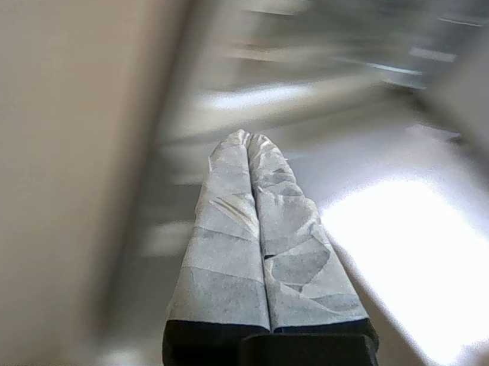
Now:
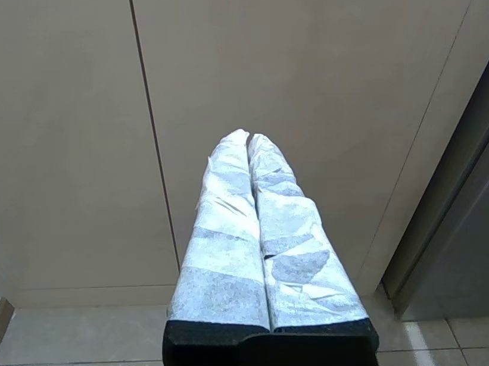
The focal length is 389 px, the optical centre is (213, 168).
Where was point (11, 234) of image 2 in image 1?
out of view
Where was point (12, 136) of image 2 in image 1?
out of view
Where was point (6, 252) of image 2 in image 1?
out of view
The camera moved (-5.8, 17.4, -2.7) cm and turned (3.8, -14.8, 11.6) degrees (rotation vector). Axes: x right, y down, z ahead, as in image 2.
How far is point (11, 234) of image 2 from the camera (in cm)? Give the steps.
In image 1: out of view, so can't triangulate
Depth ~ 85.2 cm
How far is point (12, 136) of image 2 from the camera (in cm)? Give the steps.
In image 1: out of view, so can't triangulate
Depth ~ 66.4 cm
